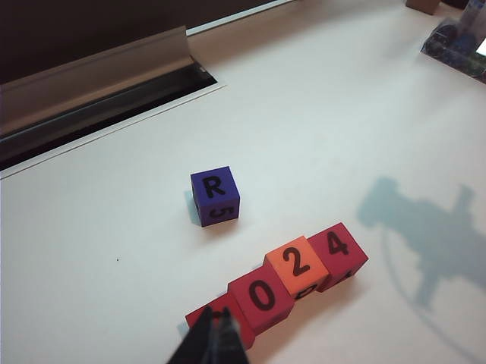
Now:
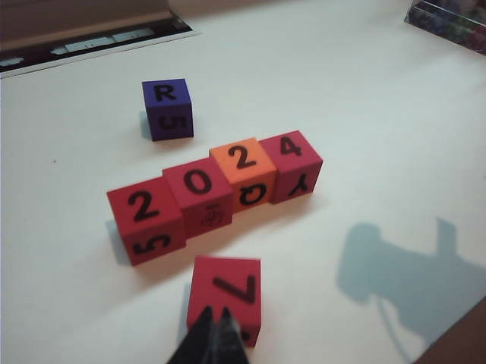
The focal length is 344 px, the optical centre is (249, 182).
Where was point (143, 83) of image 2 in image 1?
[192, 176]
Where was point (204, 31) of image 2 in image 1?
[228, 82]
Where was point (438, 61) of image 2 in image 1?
[456, 102]
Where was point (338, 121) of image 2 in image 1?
[368, 188]
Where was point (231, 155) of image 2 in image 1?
[286, 259]
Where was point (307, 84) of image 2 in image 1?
[334, 143]
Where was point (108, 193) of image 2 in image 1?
[185, 316]
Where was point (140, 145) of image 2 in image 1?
[190, 231]
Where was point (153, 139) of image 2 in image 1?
[202, 225]
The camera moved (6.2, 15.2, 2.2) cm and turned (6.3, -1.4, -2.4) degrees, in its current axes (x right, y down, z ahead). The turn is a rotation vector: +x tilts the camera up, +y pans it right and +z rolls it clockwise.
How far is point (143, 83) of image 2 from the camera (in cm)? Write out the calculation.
Same point in image 1: (192, 176)
Lens distortion: small
Without the rotation = (192, 176) rotated by (-6.3, 1.4, 2.4) degrees = (200, 212)
Disparity in y = 212 - 83 = 129 px
Pixels from centre = 212 - 182 = 30 px
Depth = (focal length · move down - pixels from centre · move ahead) / disparity = (344 · 15.2 - 30 · 2.2) / 129 = (5228.8 - 66) / 129 = 5162.8 / 129 = 40.0 cm
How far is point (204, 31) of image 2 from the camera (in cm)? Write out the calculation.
Same point in image 1: (228, 82)
Lens distortion: small
Without the rotation = (228, 82) rotated by (-6.3, 1.4, 2.4) degrees = (240, 121)
Disparity in y = 121 - 31 = 90 px
Pixels from centre = 121 - 182 = -61 px
Depth = (focal length · move down - pixels from centre · move ahead) / disparity = (344 · 15.2 - (-61) · 2.2) / 90 = (5228.8 - (-134.2)) / 90 = 5363 / 90 = 59.6 cm
